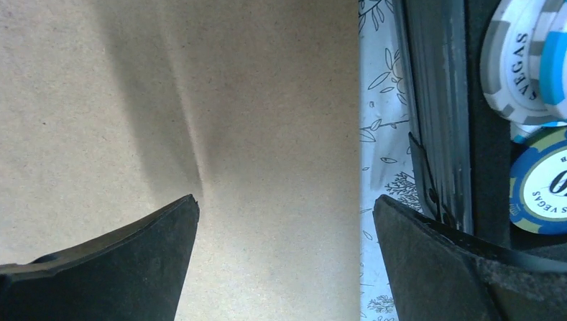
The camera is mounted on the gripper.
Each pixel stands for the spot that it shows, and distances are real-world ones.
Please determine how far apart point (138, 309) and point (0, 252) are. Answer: 6.6 inches
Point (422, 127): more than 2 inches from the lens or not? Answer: yes
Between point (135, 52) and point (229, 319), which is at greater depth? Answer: point (229, 319)
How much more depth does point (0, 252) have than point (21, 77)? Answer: 2.2 inches
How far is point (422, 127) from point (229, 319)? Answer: 7.1 inches
